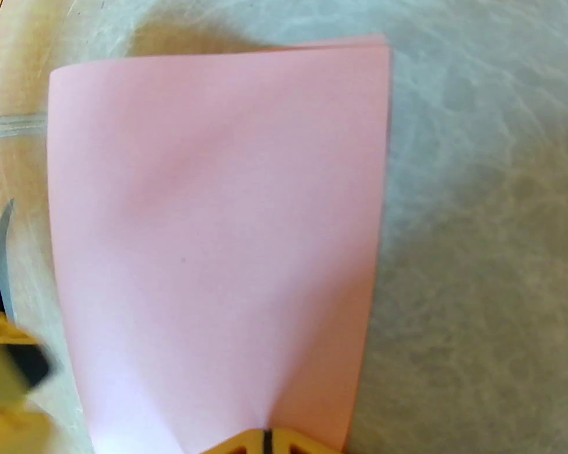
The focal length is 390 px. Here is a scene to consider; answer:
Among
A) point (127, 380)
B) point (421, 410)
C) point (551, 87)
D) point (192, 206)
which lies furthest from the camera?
point (127, 380)

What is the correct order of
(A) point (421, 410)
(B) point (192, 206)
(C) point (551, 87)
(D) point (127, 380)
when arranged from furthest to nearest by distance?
1. (D) point (127, 380)
2. (B) point (192, 206)
3. (A) point (421, 410)
4. (C) point (551, 87)

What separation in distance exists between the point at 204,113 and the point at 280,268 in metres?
0.038

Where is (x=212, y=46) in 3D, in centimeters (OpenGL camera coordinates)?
(-1.6, 4.3, -8.4)

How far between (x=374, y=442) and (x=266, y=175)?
2.32 inches

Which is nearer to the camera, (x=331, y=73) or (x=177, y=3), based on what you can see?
(x=331, y=73)

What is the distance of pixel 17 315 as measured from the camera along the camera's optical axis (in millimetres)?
314

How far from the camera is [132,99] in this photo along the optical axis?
93 millimetres

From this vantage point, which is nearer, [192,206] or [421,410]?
[421,410]

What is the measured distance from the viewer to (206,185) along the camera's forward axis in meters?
0.085

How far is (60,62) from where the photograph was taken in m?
0.153

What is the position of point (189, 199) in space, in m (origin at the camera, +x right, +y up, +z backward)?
(-0.022, 0.006, -0.088)

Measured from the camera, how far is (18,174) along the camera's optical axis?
22.9 centimetres

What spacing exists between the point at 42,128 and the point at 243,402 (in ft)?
0.591

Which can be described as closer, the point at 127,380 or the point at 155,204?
the point at 155,204

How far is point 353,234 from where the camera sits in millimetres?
68

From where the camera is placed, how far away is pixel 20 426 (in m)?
0.086

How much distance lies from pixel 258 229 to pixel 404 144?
0.034 metres

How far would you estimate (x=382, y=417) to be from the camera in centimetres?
6.9

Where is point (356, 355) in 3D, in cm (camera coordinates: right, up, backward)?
(1.4, -2.4, -7.1)

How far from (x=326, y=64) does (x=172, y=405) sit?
0.104m

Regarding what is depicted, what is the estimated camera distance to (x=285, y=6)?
2.74 inches

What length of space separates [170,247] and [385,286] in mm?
54
